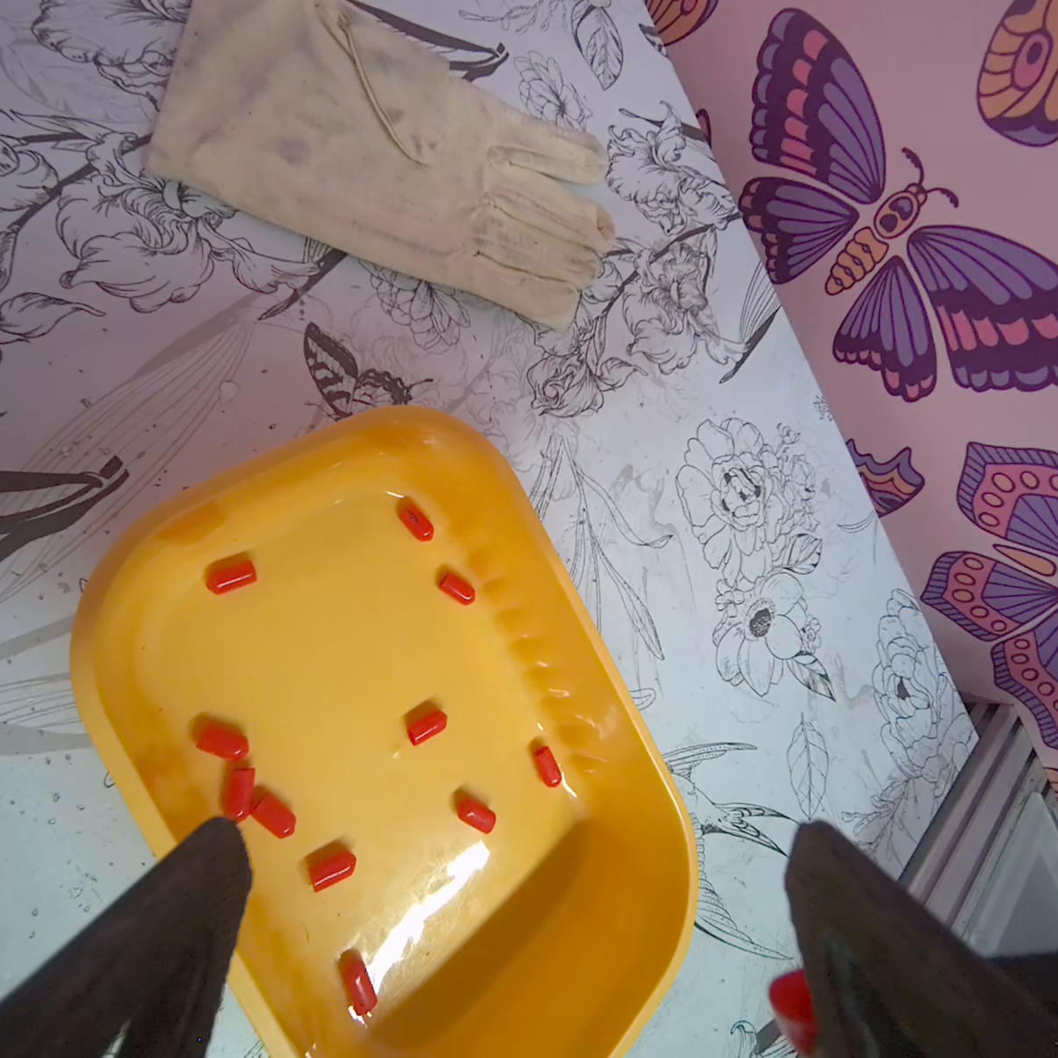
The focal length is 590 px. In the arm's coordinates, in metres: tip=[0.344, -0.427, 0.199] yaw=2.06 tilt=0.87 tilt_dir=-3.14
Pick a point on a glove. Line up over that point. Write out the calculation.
Glove: at (382, 158)
Going straight down, the gripper lands at: (309, 756)
Offset right in the picture ≈ 0.010 m
Offset up in the picture ≈ 0.286 m
Picture right, in the arm's axes = (cos(yaw), sin(yaw)) = (cos(2.06), sin(2.06)) = (-0.470, 0.883)
Picture up, in the arm's axes = (-sin(yaw), cos(yaw)) = (-0.883, -0.470)
Move = offset right * picture right + offset up * picture up = 0.010 * (-0.470, 0.883) + 0.286 * (-0.883, -0.470) = (-0.257, -0.126) m
Goal = tip + move = (0.344, -0.427) + (-0.257, -0.126) = (0.087, -0.553) m
Length of the move = sqrt((-0.257)^2 + (-0.126)^2) = 0.286 m
Already lined up (within 0.02 m)? 0.286 >= 0.02, so no
